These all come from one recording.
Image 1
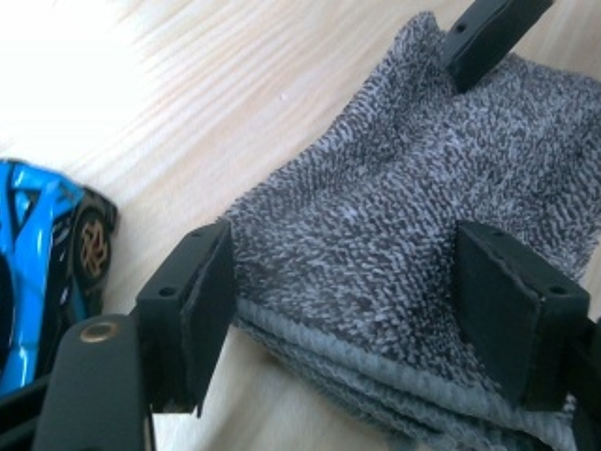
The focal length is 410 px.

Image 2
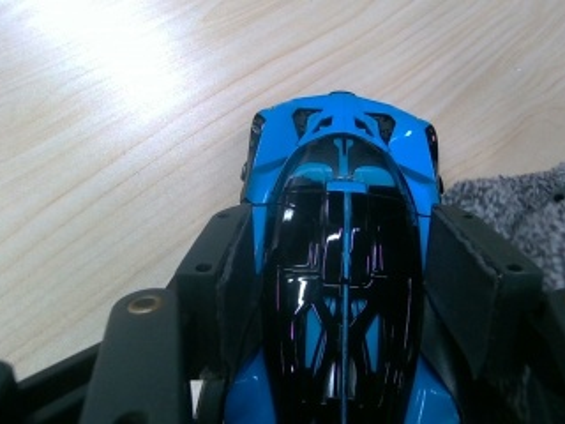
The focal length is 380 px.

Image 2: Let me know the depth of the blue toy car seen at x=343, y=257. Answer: Around 8.6 cm.
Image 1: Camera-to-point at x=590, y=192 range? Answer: Around 11.4 cm.
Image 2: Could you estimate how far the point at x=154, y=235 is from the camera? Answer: Around 14.2 cm.
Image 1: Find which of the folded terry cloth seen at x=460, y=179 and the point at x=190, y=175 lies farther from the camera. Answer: The point at x=190, y=175.
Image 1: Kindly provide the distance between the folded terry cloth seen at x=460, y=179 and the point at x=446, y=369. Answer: Around 5.1 cm.
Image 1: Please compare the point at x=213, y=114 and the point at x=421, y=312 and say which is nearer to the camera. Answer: The point at x=421, y=312.
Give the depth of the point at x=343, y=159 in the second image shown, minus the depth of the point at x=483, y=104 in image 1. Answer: -2.3 cm.
